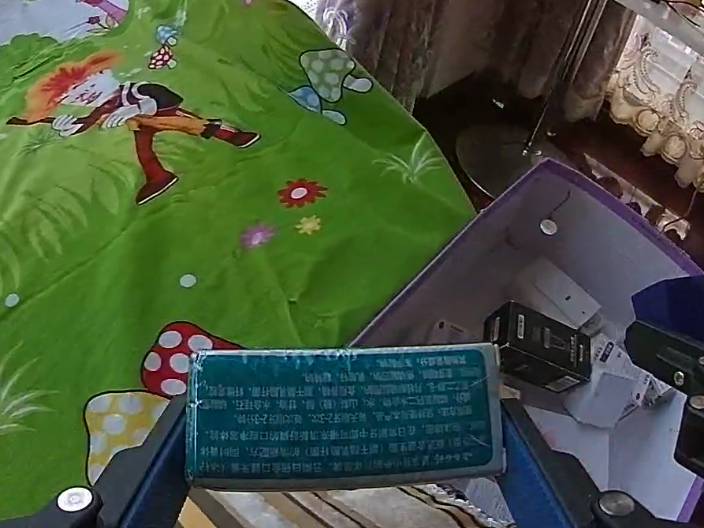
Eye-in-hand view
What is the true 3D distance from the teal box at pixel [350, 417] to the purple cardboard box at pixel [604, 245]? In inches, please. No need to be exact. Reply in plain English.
The distance from the teal box at pixel [350, 417] to the purple cardboard box at pixel [604, 245] is 16 in.
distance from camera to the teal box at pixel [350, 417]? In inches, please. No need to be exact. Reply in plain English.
The teal box at pixel [350, 417] sits 4 in from the camera.
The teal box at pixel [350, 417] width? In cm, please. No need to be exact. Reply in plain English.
The breadth of the teal box at pixel [350, 417] is about 3 cm.
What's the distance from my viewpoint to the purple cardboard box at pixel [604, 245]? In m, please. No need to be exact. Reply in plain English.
In camera coordinates, the purple cardboard box at pixel [604, 245] has a depth of 0.42 m.
